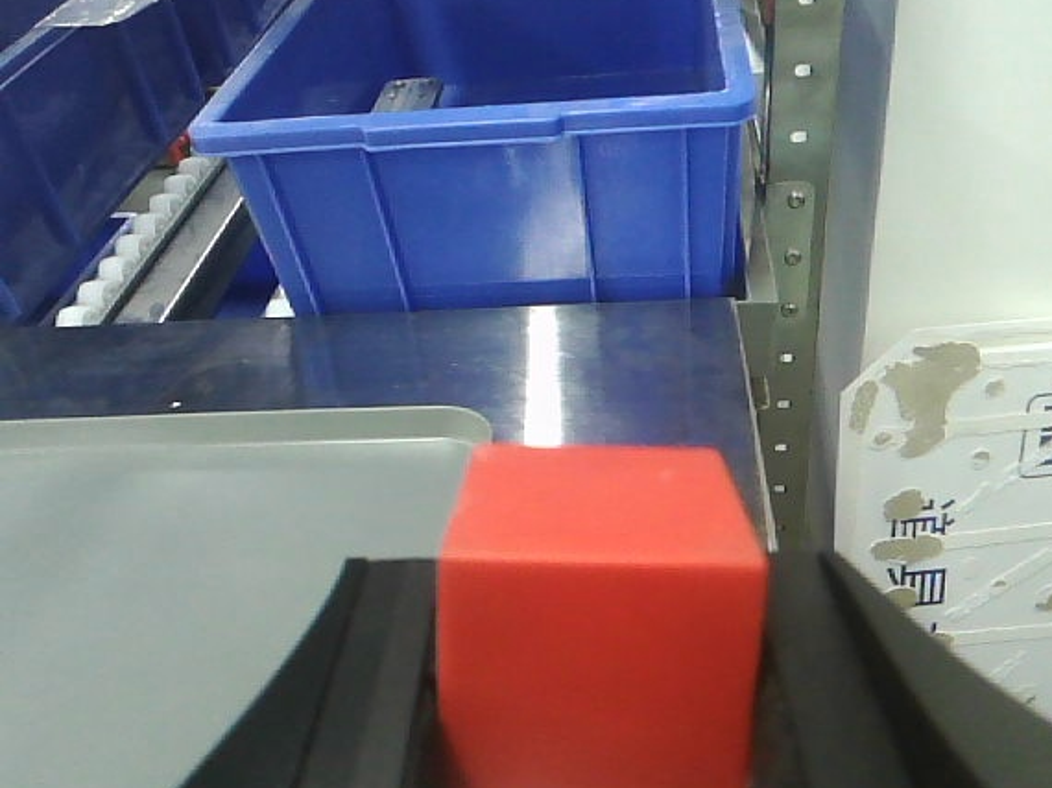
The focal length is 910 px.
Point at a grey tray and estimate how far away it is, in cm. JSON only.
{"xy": [185, 567], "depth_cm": 42.4}
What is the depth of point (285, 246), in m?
0.616
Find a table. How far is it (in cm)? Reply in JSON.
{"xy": [609, 355], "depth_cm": 56.0}
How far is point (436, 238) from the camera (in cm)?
60.7
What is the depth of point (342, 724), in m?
0.082
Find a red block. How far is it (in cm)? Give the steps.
Pixel: (598, 613)
Opposite edges: (438, 637), (761, 643)
Span in the image = sqrt((761 - 438)^2 + (643 - 637)^2) = 323 px
True span: about 3.2 cm
Depth = focal length * true span / span in the image = 910 * 3.2 / 323 = 9.0 cm
